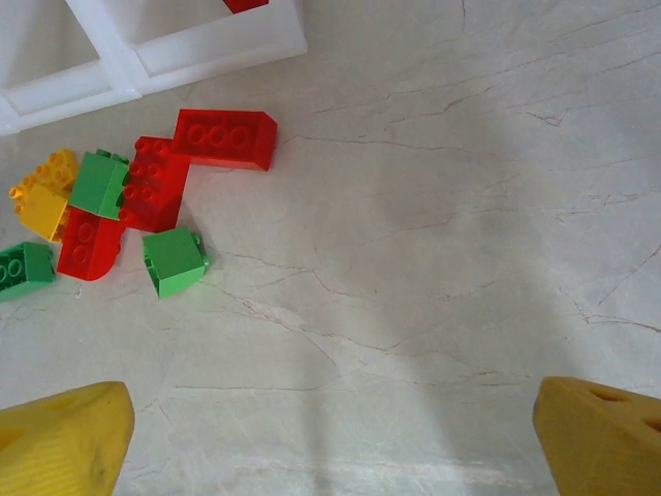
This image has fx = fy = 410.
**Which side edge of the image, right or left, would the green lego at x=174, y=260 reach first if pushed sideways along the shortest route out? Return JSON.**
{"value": "left"}

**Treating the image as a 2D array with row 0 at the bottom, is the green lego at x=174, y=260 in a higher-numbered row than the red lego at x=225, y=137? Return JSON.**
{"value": "no"}

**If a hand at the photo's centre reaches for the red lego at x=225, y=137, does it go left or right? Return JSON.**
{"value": "left"}

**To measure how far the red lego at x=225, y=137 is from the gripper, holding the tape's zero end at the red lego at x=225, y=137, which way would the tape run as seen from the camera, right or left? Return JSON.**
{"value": "right"}

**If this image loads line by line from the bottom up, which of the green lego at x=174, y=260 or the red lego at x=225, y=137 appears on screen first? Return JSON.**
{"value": "the green lego"}

